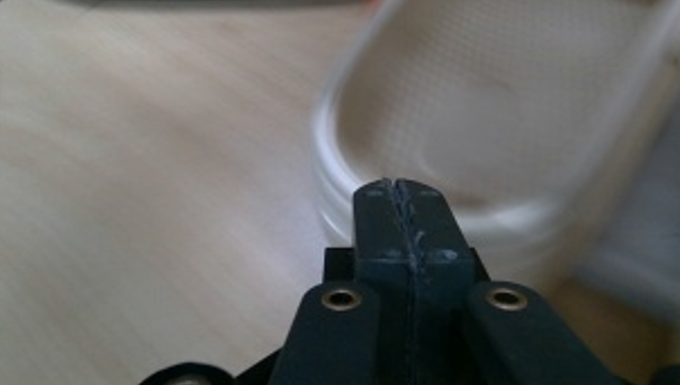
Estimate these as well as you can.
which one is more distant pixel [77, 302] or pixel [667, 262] pixel [77, 302]
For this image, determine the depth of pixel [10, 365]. 6.9 in
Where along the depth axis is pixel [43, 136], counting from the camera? 9.2 in
